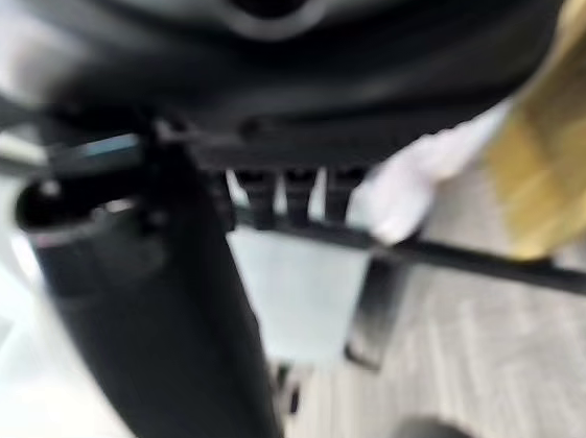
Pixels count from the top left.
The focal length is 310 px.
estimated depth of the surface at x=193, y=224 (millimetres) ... 67
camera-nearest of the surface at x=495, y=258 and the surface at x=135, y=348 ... surface at x=135, y=348
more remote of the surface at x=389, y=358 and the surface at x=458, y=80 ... surface at x=389, y=358
